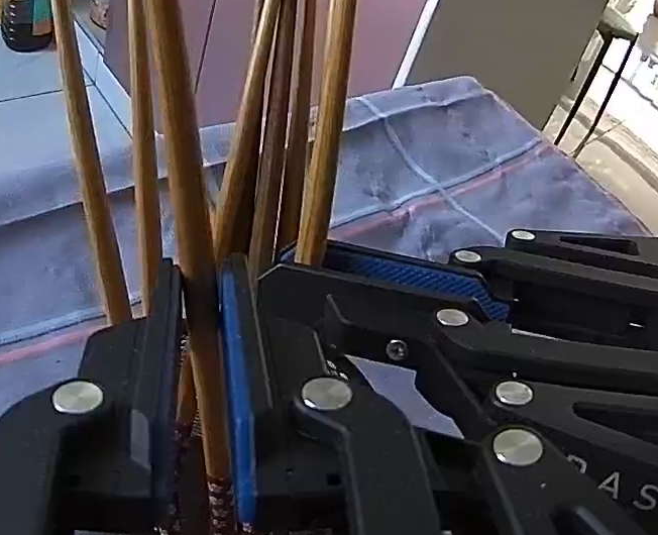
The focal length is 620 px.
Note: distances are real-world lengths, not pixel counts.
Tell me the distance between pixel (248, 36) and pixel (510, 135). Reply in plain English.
The estimated distance from pixel (510, 135) to pixel (248, 36) is 583 mm.
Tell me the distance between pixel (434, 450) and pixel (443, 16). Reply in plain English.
The estimated distance from pixel (443, 16) to pixel (434, 450) is 692 mm.
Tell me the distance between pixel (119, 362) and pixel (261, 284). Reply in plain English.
The estimated distance from pixel (261, 284) to pixel (119, 362) is 65 mm.
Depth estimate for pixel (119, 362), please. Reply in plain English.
From the lens, pixel (119, 362) is about 91 mm away.
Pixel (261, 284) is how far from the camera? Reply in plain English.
Measured from the camera, pixel (261, 284) is 153 mm away.
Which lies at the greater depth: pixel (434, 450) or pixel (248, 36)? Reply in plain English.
Between pixel (434, 450) and pixel (248, 36), the more distant from the lens is pixel (248, 36).
